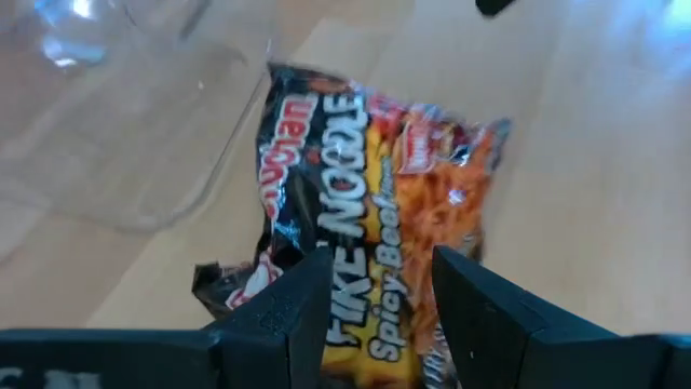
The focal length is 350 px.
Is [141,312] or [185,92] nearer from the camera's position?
[141,312]

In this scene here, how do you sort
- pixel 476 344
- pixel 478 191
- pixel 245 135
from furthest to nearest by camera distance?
pixel 245 135, pixel 478 191, pixel 476 344

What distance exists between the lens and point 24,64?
0.194 m

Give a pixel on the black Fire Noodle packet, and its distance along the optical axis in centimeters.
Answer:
(367, 216), 12.4 centimeters

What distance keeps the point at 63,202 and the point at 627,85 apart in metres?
0.315

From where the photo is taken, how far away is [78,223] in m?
0.158

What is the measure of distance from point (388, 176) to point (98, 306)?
0.130 metres

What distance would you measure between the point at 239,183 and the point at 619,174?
19.8 centimetres

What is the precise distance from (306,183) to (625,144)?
18.3cm

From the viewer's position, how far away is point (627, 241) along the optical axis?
168 mm

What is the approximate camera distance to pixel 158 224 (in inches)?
6.30

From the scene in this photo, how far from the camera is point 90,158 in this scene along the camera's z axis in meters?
0.172

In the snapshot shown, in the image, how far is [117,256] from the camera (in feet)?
0.501

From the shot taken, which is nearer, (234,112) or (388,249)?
(388,249)

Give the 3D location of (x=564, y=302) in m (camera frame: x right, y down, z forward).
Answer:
(0.096, 0.046, 0.154)

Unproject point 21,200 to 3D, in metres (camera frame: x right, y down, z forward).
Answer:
(-0.153, 0.001, 0.161)

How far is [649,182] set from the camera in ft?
0.599

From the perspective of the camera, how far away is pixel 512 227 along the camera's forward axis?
0.168 meters
